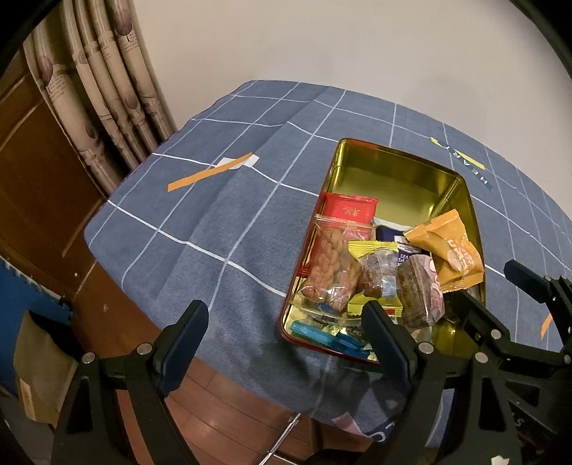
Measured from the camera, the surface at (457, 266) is 13 centimeters away.
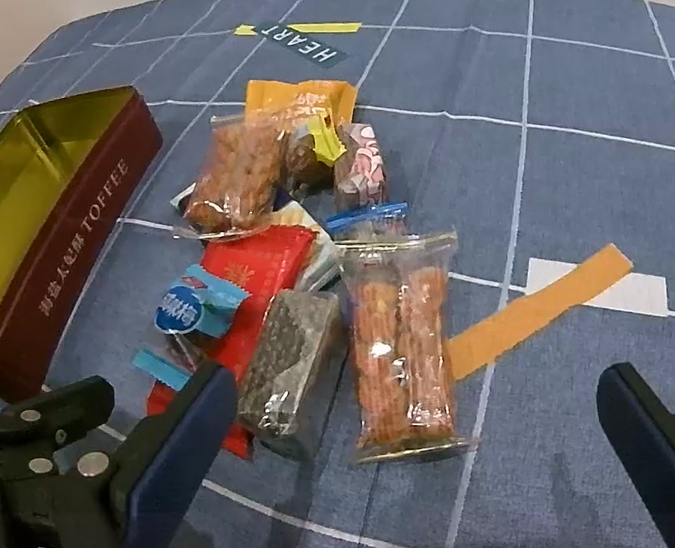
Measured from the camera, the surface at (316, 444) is 19 centimeters away.
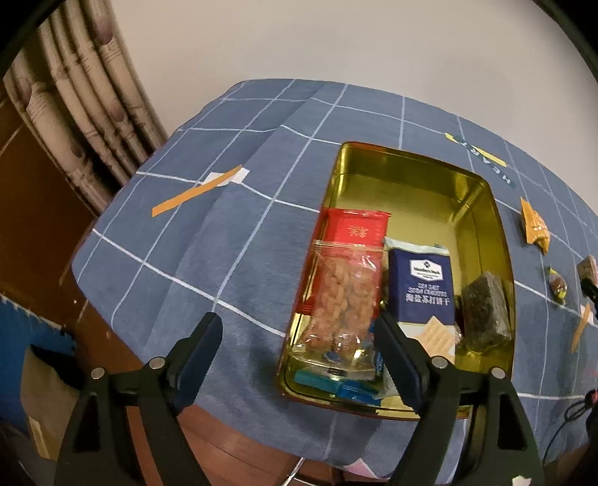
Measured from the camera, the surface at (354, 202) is 23 centimeters away.
